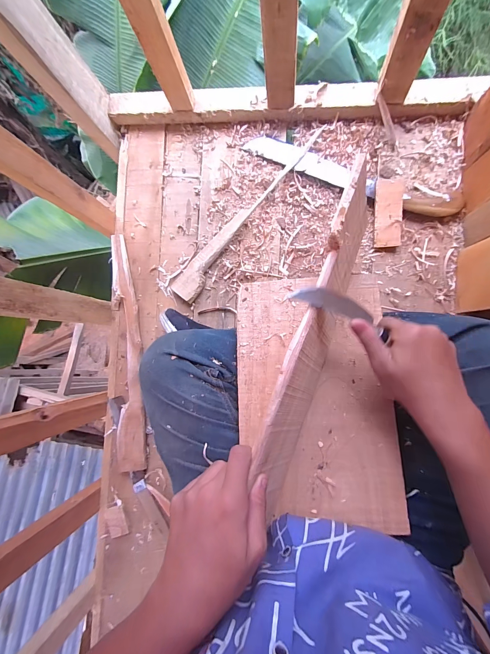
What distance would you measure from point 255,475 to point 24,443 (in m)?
0.415

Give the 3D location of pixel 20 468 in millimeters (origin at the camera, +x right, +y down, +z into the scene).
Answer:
(-1168, 736, 1502)

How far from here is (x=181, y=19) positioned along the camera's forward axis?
101.4cm

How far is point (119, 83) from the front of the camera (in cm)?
117.6

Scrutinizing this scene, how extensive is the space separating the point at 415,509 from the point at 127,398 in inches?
21.44

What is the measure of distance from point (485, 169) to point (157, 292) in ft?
2.102

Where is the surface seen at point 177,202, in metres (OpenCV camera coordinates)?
(-0.148, -0.272, 0.632)

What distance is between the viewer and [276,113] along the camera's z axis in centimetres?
57.2

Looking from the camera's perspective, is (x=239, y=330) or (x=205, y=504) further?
(x=239, y=330)

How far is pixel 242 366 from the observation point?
15.82 inches

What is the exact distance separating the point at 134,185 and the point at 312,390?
58.4 cm

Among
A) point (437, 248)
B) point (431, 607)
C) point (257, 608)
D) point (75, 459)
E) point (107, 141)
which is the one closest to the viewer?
point (257, 608)

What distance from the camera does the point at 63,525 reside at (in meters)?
0.531

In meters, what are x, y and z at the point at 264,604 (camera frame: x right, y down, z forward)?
(0.016, 0.224, 0.233)

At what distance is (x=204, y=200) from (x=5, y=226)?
0.569 meters

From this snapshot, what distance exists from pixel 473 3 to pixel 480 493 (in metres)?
2.659

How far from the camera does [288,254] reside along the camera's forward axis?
59.4 cm

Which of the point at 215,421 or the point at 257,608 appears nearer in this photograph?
the point at 257,608

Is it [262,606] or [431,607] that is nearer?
[262,606]

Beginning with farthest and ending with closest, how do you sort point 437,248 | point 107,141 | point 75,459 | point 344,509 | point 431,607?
point 75,459 > point 107,141 > point 437,248 > point 344,509 > point 431,607

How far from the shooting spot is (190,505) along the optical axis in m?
0.247

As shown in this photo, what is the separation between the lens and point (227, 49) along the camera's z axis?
3.475 feet

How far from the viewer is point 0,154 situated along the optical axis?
1.288 ft
